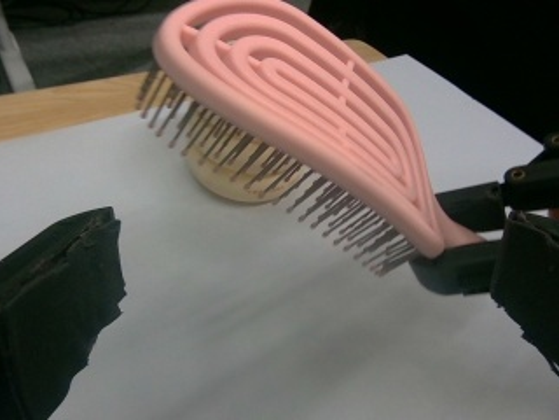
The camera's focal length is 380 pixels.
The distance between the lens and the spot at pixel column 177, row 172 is 13 inches.
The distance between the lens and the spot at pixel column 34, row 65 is 55 inches.
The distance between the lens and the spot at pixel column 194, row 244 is 11 inches.
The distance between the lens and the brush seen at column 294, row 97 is 5 inches.
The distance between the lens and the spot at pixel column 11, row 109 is 14 inches.
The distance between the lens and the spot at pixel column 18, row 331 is 2 inches.
